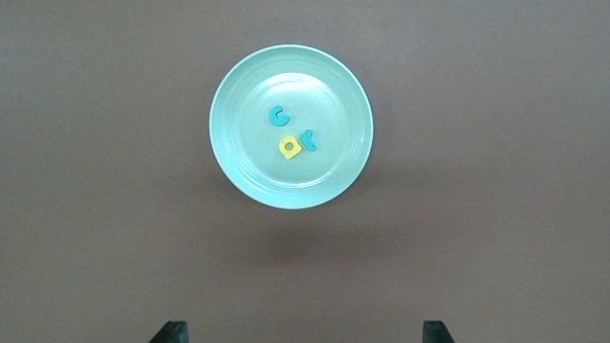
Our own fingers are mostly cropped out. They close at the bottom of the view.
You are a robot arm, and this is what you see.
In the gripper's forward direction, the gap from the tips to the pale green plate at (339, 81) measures 0.330 meters.
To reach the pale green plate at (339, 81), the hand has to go right.
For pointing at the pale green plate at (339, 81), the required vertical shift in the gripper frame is up.
